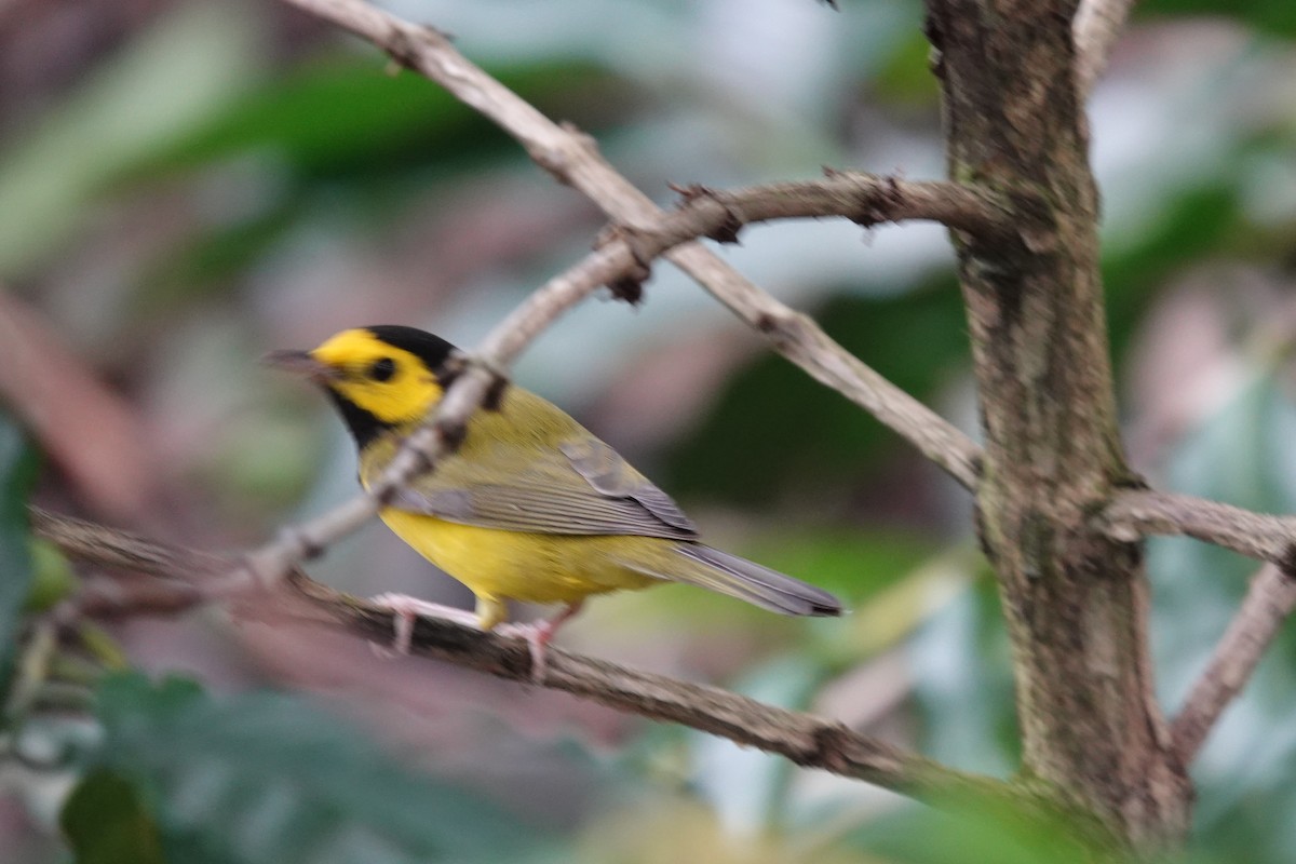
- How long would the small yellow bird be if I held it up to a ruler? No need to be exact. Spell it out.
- Fourteen centimetres
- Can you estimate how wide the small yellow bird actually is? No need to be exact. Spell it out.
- Five centimetres
